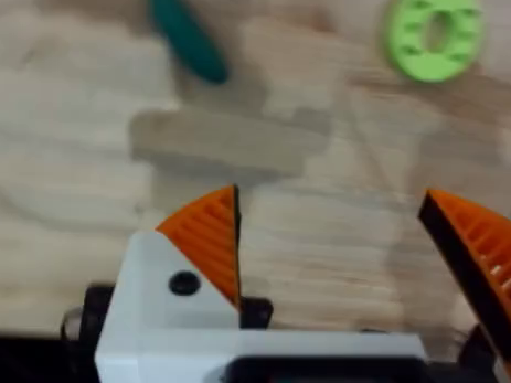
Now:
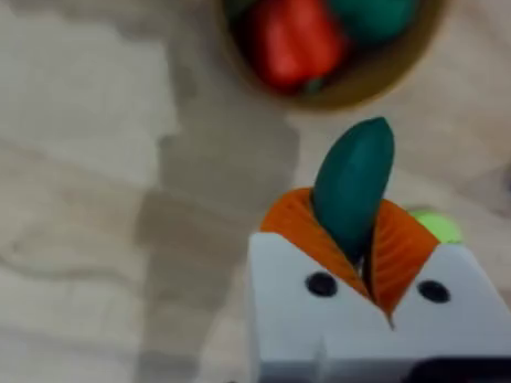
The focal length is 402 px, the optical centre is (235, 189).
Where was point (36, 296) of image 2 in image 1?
[59, 117]
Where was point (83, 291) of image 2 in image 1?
[101, 109]
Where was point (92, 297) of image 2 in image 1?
[110, 115]
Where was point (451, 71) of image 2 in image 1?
out of view
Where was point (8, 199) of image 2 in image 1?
[11, 15]
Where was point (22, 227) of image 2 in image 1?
[31, 45]
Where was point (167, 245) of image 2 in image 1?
[171, 52]
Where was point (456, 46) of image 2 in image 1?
out of view
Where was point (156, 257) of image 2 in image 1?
[163, 67]
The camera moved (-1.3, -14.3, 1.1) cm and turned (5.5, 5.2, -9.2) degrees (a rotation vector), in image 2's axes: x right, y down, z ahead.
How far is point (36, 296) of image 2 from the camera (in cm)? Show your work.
In image 1: (59, 117)
Lens distortion: small
With the camera's turn undone = (59, 117) rotated by (-5.5, -5.2, 9.2) degrees = (28, 123)
Disparity in y = 123 − 296 = -173 px
Pixels from centre = 123 − 189 = -66 px
Depth = (focal length × move down − pixels from centre × move ahead) / disparity = (402 × (-14.3) − (-66) × 1.1) / (-173) = (-5748.6 − (-72.6)) / (-173) = -5676 / (-173) = 32.8 cm
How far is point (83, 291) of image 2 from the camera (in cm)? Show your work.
In image 1: (101, 109)
Lens distortion: small
With the camera's turn undone = (101, 109) rotated by (-5.5, -5.2, 9.2) degrees = (74, 123)
Disparity in y = 123 − 291 = -168 px
Pixels from centre = 123 − 189 = -66 px
Depth = (focal length × move down − pixels from centre × move ahead) / disparity = (402 × (-14.3) − (-66) × 1.1) / (-168) = (-5748.6 − (-72.6)) / (-168) = -5676 / (-168) = 33.8 cm
